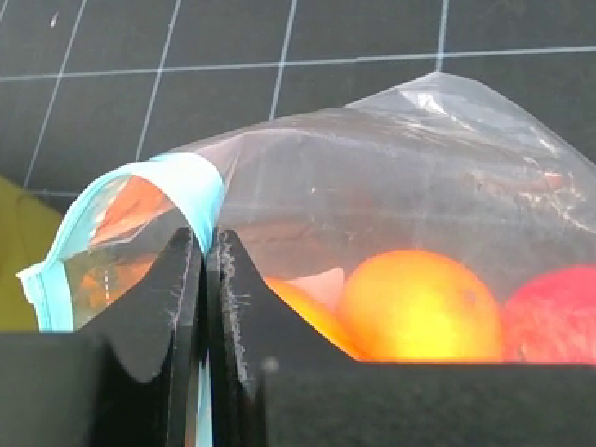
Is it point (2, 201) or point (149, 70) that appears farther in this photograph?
point (149, 70)

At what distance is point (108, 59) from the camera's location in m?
0.51

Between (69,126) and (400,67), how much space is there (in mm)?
268

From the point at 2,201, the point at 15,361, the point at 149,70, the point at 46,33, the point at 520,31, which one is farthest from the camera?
the point at 46,33

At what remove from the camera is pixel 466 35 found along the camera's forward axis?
0.41 m

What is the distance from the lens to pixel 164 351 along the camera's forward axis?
7.8 cm

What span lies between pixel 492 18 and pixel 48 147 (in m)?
0.35

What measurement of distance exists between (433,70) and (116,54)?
259 mm

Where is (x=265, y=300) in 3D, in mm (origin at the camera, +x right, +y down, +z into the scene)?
(-5, 12, 100)

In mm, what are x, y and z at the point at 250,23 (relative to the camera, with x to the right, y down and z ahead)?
(-36, -151, 473)

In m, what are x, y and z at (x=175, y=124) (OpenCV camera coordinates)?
(-0.091, -0.074, 0.468)

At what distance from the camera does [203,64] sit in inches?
18.75

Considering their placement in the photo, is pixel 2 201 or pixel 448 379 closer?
pixel 448 379

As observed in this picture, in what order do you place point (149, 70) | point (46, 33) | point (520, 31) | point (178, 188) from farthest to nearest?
point (46, 33) → point (149, 70) → point (520, 31) → point (178, 188)

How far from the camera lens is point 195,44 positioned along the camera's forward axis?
1.594 feet

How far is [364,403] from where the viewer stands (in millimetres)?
35

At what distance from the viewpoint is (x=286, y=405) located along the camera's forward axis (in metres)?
0.04

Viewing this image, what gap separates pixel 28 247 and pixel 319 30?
250 mm

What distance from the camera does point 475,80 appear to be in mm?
402

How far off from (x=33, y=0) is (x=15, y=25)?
0.096 ft

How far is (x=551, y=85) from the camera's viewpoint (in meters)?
0.39

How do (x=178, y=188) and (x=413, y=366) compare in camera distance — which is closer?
(x=413, y=366)

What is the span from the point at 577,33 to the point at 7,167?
0.43m
